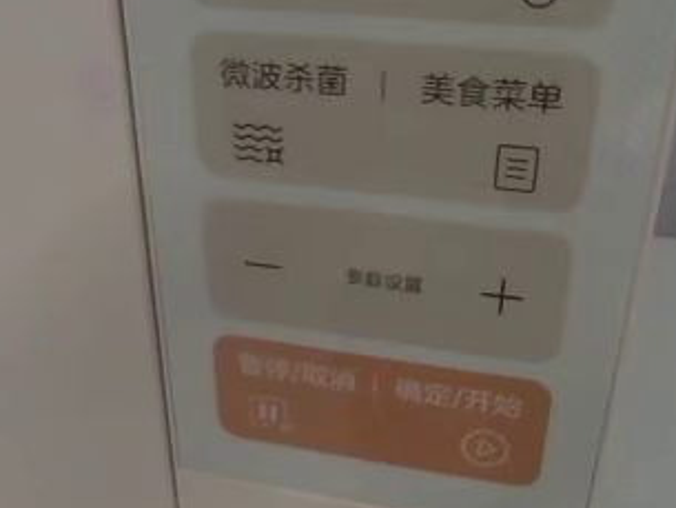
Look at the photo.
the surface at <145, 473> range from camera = 0.18 metres.
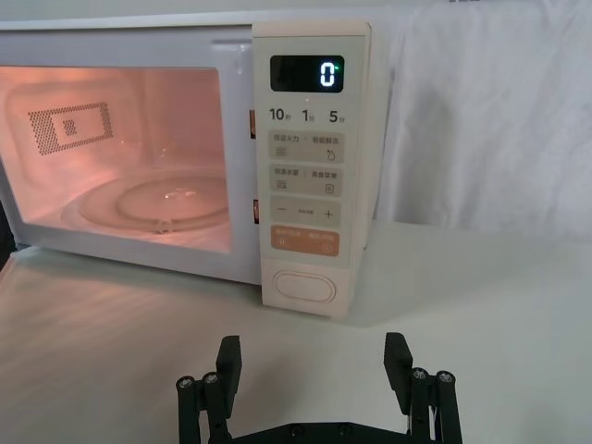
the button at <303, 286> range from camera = 0.33 metres.
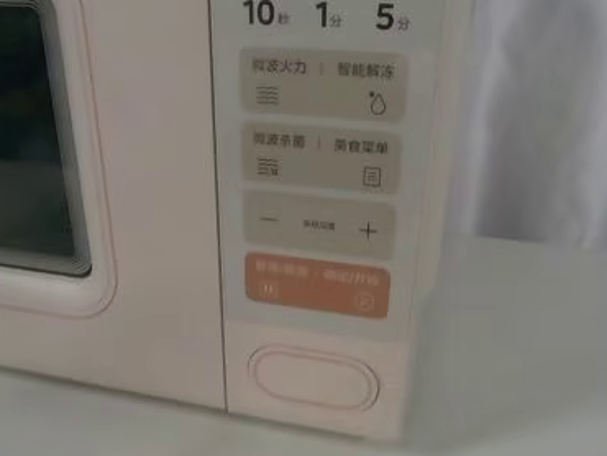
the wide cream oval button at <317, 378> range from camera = 0.28 metres.
